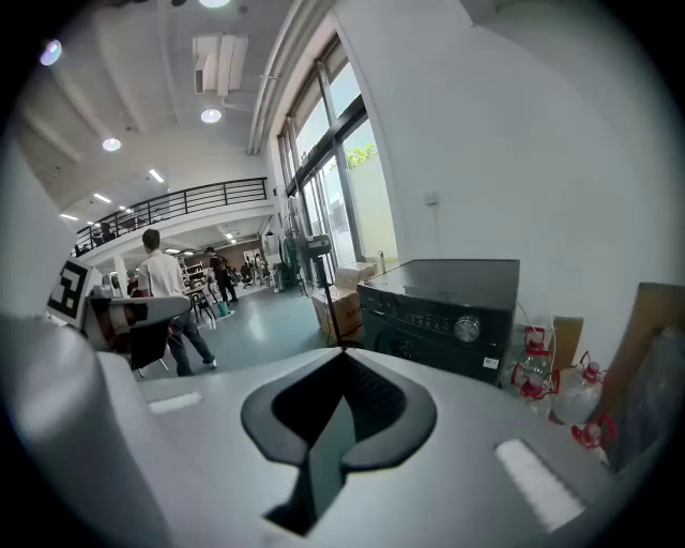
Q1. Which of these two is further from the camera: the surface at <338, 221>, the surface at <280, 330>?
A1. the surface at <338, 221>

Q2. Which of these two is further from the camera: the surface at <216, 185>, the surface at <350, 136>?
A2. the surface at <216, 185>

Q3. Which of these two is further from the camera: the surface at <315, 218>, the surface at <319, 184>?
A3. the surface at <315, 218>

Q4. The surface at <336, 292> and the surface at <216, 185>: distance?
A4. approximately 16.6 ft

